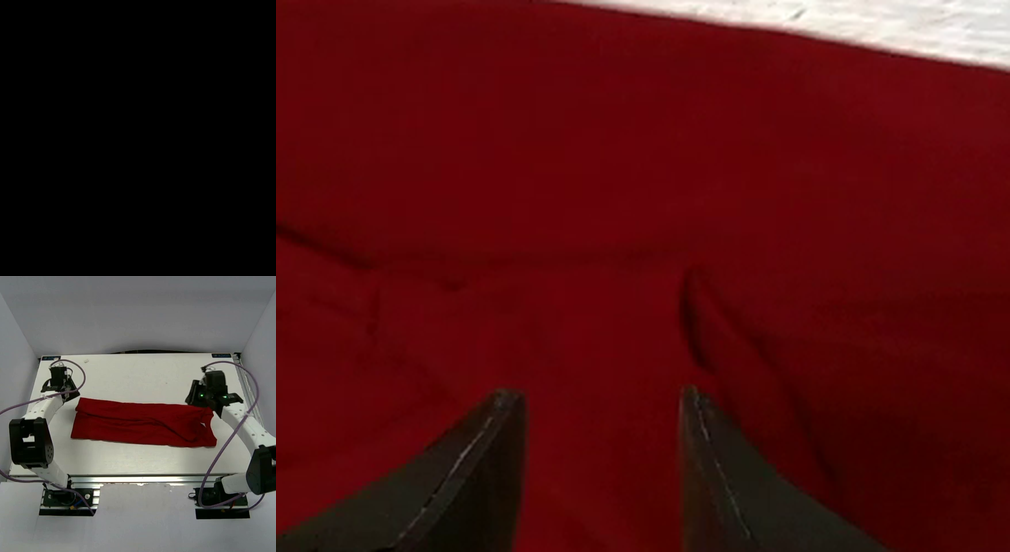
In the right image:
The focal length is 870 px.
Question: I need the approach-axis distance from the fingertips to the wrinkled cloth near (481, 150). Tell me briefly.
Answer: 5.1 inches ahead.

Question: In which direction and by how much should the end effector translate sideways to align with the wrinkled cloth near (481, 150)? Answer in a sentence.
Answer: It's 1.7 inches to the left.

